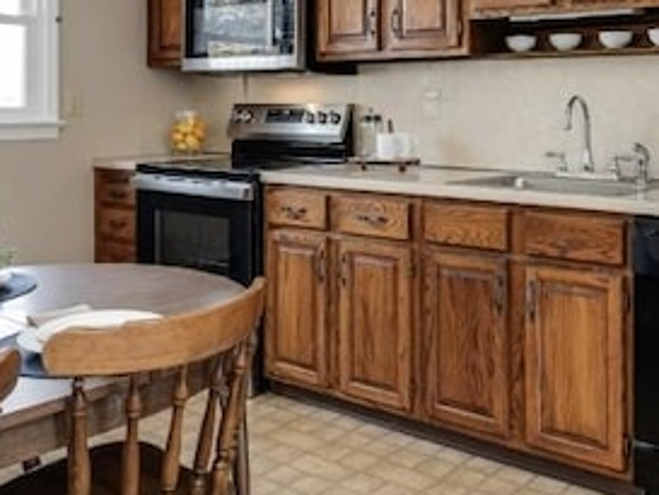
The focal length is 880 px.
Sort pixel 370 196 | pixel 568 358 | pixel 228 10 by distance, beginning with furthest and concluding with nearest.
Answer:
1. pixel 228 10
2. pixel 370 196
3. pixel 568 358

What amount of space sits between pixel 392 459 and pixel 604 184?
1.23 metres

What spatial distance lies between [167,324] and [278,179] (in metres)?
2.15

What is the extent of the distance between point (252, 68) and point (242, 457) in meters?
2.45

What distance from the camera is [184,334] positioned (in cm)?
149

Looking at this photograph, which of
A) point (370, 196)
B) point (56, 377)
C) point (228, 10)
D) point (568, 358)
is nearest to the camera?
point (56, 377)

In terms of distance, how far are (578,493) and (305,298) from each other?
1.28 meters

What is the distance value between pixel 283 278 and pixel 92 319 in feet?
6.22

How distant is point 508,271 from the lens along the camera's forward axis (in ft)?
9.54

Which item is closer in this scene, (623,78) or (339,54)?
(623,78)

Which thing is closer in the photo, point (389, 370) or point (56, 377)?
point (56, 377)

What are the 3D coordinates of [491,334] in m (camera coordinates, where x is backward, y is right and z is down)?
(-2.99, 0.55, 0.29)

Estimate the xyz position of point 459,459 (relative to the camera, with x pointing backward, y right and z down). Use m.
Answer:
(-3.12, 0.46, 0.73)

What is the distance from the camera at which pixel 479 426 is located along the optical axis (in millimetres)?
3054

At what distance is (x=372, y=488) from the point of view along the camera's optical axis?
9.48ft

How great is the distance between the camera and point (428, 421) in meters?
3.22

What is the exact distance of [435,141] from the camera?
12.6 ft

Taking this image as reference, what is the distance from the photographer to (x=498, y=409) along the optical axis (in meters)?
2.99

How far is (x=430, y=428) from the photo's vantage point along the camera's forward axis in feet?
10.8

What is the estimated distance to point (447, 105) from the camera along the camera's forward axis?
3.79 m

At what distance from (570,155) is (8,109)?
2.62m

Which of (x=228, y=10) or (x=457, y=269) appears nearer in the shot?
(x=457, y=269)

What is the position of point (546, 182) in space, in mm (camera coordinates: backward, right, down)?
(-3213, 806, -244)
